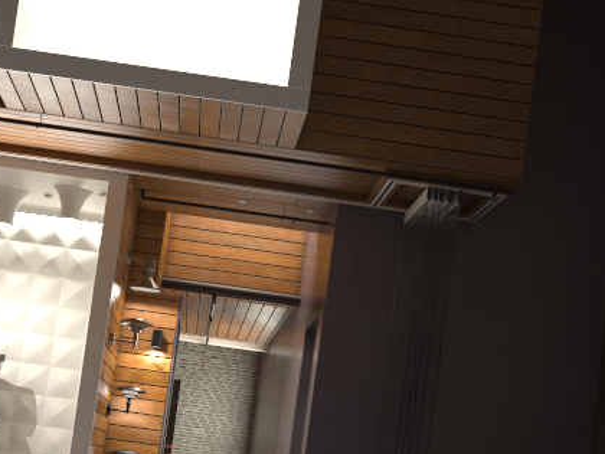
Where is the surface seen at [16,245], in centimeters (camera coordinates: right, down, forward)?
(-261, 17, 1160)

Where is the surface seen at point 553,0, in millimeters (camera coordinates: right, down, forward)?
(2036, -1816, 10826)

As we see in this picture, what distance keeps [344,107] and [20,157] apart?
2696mm

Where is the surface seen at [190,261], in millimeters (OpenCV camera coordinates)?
(-1152, 356, 13179)

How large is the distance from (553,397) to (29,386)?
182 inches

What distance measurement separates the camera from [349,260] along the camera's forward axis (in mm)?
10295

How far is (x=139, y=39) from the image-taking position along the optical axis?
386 inches

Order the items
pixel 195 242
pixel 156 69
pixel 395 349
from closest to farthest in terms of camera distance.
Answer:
pixel 156 69 < pixel 395 349 < pixel 195 242

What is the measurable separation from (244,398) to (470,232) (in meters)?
9.57

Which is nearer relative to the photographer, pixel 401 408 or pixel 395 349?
pixel 401 408

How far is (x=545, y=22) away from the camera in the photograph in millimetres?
10787

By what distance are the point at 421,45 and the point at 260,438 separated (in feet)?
28.2

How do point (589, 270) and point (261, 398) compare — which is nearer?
point (589, 270)

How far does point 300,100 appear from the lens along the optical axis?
26.4ft

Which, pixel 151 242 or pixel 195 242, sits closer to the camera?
pixel 151 242

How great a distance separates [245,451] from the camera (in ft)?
63.0

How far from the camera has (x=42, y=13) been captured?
354 inches

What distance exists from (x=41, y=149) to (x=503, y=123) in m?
3.51

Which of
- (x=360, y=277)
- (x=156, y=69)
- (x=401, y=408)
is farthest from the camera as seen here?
(x=360, y=277)

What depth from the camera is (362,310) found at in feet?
33.5

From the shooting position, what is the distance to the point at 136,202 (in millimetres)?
11457

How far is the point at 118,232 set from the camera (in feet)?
32.9

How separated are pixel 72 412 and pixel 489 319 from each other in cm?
385
